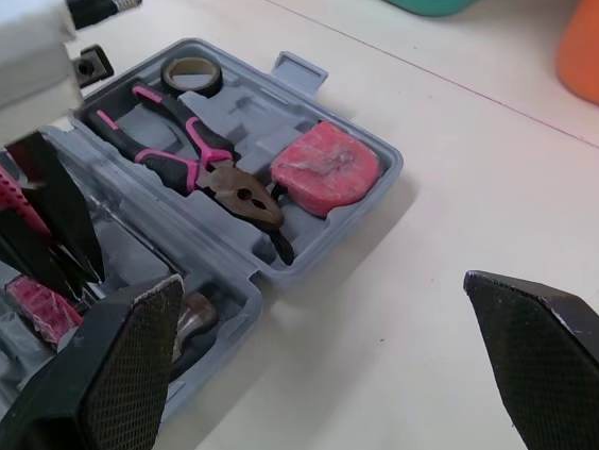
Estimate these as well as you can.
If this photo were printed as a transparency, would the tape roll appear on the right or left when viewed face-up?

left

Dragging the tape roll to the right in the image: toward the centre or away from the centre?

toward the centre

